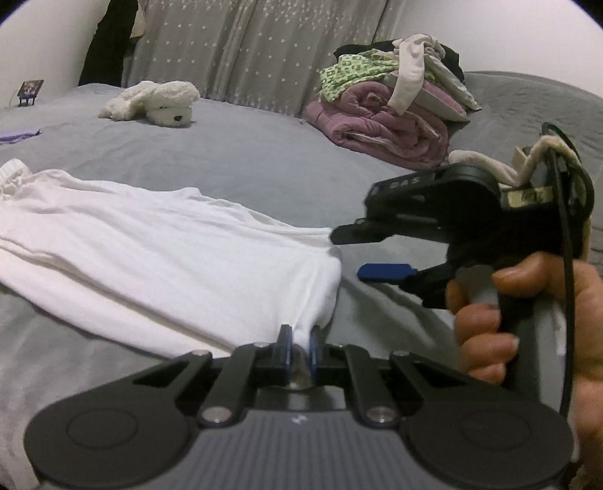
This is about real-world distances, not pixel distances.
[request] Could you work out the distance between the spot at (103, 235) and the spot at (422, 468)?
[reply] 0.224 m
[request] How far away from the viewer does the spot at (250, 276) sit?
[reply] 0.195 m
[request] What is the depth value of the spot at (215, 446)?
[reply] 0.048 m
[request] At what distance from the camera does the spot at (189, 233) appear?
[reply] 0.212 m
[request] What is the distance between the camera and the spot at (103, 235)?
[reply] 0.172 m
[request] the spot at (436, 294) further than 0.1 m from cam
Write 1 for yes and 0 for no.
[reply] 1
